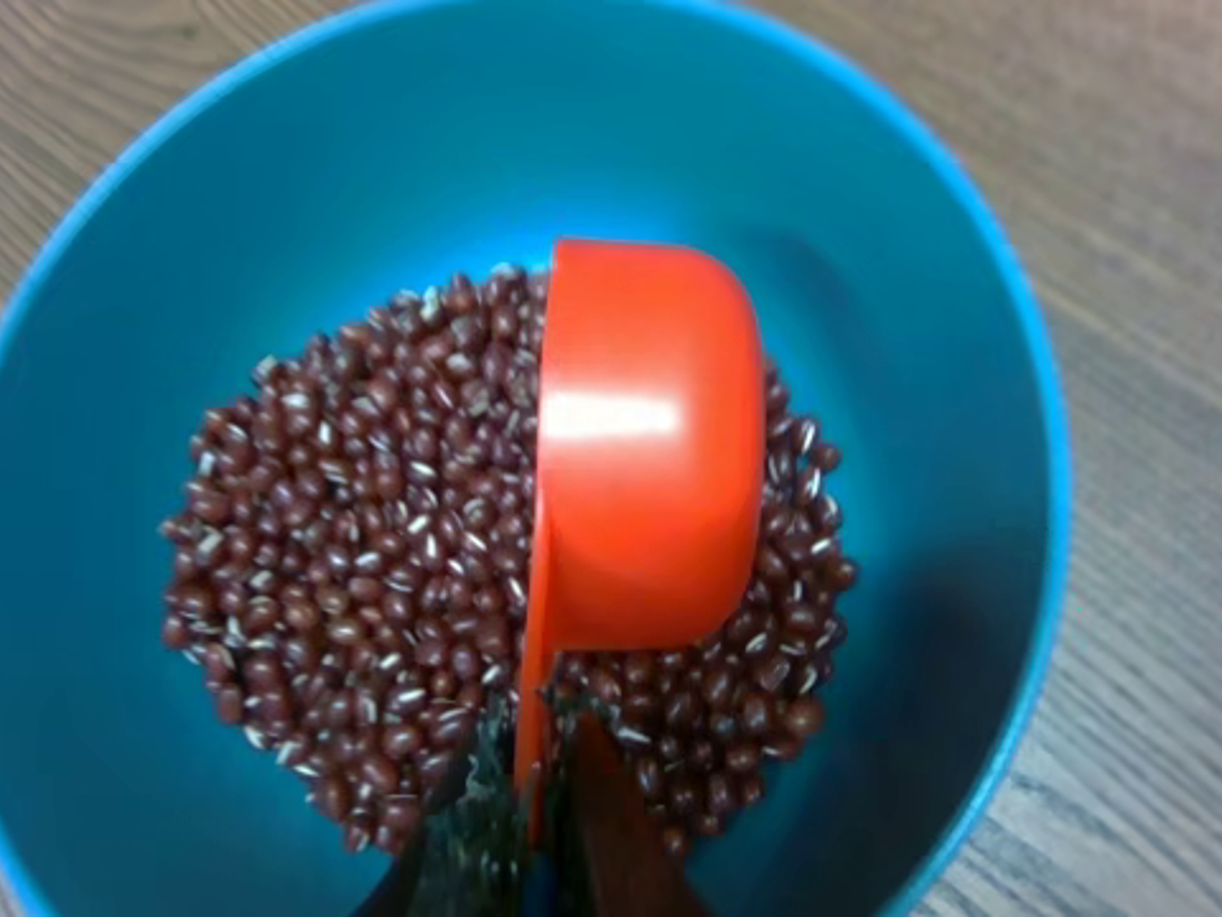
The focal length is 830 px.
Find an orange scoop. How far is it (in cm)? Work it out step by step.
Position in the image: (650, 357)
Edges: (536, 513), (754, 527)
Apparent size = sqrt((754 - 536)^2 + (527 - 513)^2) = 218 px
Actual size: about 2.9 cm
Depth = focal length * actual size / apparent size = 830 * 2.9 / 218 = 11.0 cm
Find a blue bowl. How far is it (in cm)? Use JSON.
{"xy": [436, 136], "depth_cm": 16.7}
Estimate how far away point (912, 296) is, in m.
0.13
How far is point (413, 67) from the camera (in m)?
0.15
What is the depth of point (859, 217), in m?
0.14
